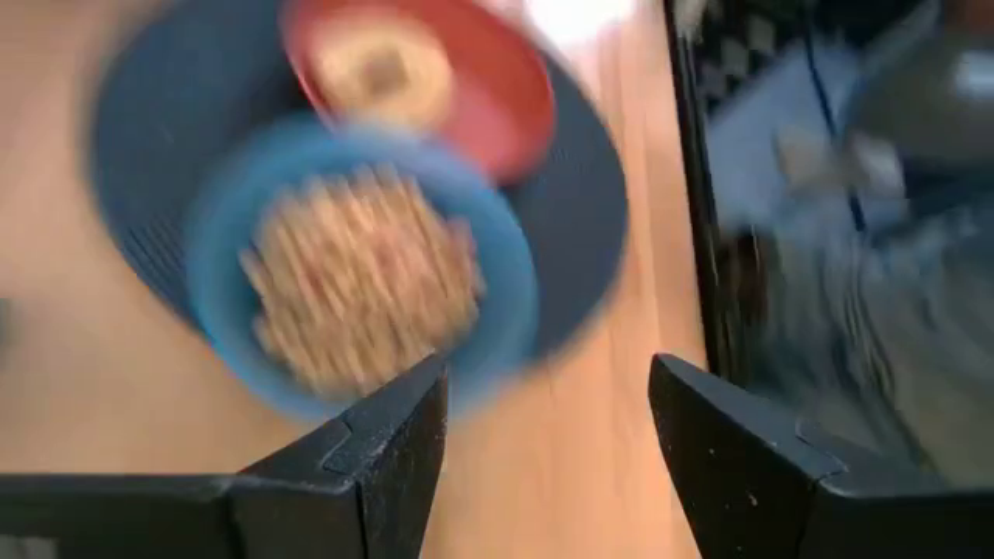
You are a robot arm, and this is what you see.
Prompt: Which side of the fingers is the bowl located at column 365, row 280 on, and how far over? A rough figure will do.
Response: 9 cm to the left

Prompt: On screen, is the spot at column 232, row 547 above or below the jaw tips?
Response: Below

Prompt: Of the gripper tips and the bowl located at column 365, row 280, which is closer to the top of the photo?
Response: The bowl located at column 365, row 280

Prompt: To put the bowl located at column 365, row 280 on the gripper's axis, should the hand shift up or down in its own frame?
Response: Down

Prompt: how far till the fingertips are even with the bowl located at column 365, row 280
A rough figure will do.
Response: Approx. 17 cm

